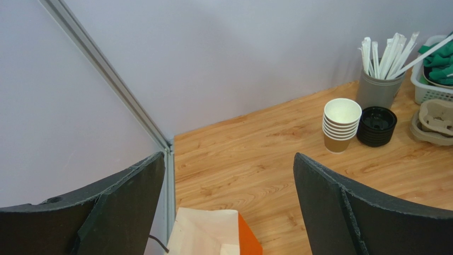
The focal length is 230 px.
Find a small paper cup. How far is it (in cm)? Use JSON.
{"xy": [342, 108], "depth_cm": 60.0}
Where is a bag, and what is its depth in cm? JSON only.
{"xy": [213, 239], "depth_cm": 49.9}
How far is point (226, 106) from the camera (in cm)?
83.6
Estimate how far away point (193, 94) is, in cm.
77.2
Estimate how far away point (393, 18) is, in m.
0.693
